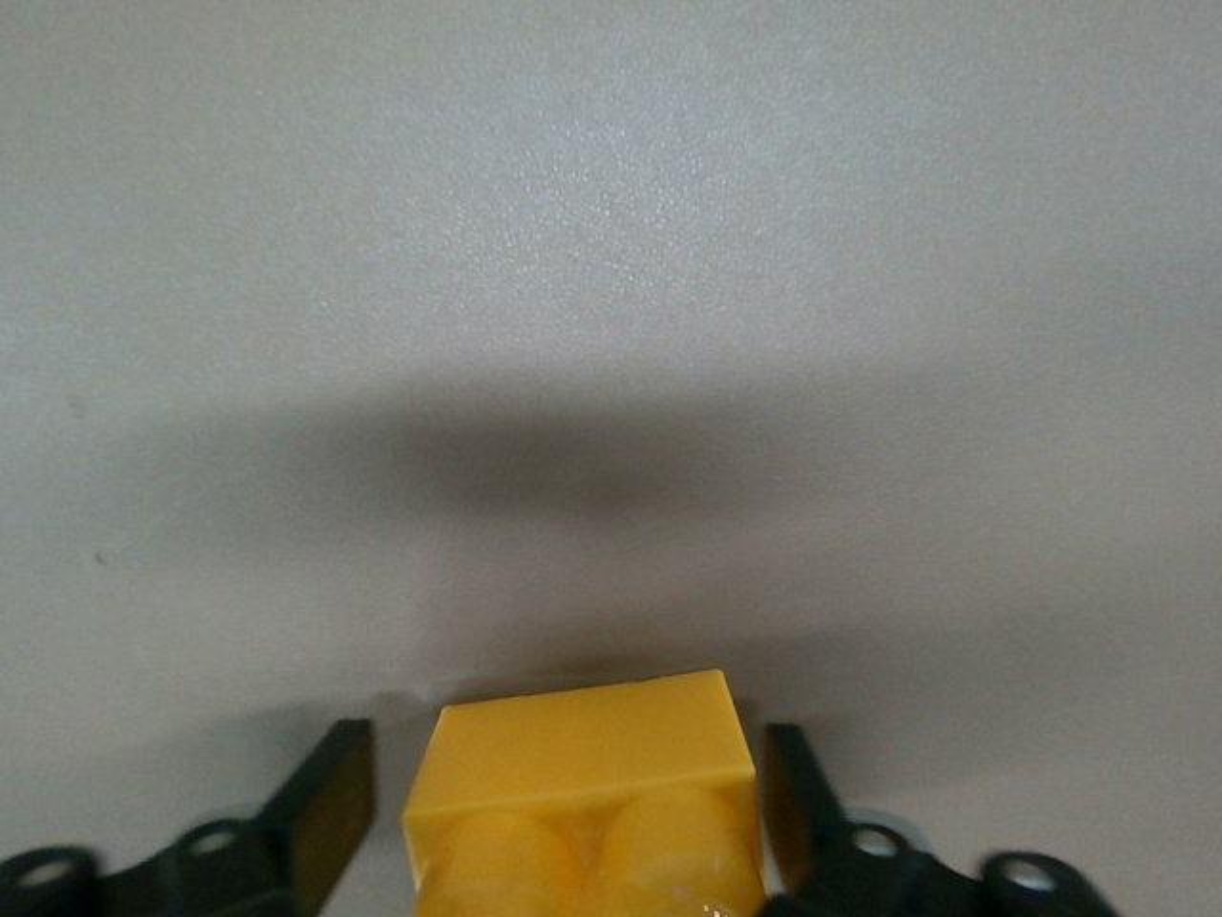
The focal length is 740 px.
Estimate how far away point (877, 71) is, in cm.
14.1
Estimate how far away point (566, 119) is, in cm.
14.0
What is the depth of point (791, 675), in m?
0.163
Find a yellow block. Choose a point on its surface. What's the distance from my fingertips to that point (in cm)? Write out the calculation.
Where the fingertips would meet: pixel (570, 746), depth ~ 16.4 cm
Yellow block: pixel (592, 801), depth ~ 12.5 cm
Forward = object depth - fingertip depth = 12.5 - 16.4 = -3.9 cm
Right of the fingertips ~ 0.6 cm
Down from the fingertips ~ -0.6 cm
Total distance = sqrt(forward**2 + right**2 + down**2) = sqrt((-3.9)**2 + 0.6**2 + (-0.6)**2) = 4.0 cm
